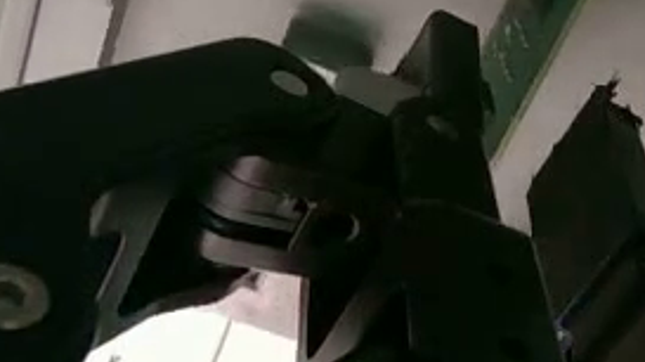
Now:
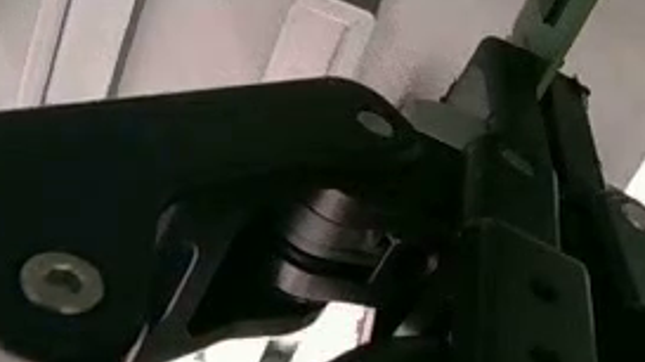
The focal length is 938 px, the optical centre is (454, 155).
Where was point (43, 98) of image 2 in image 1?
out of view
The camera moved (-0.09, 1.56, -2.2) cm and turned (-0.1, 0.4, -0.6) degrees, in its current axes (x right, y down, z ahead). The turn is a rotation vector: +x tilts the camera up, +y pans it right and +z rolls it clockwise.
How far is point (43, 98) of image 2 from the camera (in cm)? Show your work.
Match in image 1: out of view, so can't triangulate
Depth ≈ 20.6 cm
